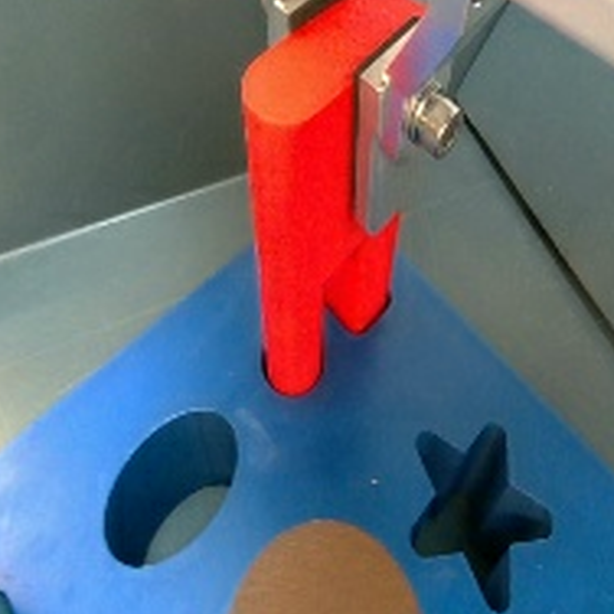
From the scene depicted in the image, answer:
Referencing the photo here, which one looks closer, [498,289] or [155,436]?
[155,436]

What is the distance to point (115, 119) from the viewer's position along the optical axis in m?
0.26

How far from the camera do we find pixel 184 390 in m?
0.18

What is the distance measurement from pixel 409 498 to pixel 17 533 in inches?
4.73

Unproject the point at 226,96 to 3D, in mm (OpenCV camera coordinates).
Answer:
(-43, -85, 270)

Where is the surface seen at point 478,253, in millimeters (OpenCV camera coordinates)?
(94, -22, 276)

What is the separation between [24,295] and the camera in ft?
0.84

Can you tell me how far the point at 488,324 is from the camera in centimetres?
25.6

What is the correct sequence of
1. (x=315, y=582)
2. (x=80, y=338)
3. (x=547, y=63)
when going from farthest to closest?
(x=547, y=63)
(x=80, y=338)
(x=315, y=582)

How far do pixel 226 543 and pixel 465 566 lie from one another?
72 mm

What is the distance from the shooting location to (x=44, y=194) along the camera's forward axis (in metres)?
0.26

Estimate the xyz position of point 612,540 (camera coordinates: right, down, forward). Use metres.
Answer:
(0.096, 0.055, 0.160)

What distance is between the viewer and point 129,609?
0.491 feet

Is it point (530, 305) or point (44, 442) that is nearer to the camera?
point (44, 442)

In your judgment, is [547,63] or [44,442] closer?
[44,442]

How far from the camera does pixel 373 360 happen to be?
187 mm

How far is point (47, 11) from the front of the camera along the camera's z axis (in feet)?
0.73

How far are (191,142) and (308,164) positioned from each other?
17.3 cm

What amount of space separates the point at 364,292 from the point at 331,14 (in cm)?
7.8

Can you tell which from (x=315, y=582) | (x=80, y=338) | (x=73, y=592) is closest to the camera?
(x=315, y=582)

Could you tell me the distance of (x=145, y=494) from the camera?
0.610 feet

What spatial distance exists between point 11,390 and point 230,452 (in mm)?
115

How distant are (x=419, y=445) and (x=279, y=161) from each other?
98 mm
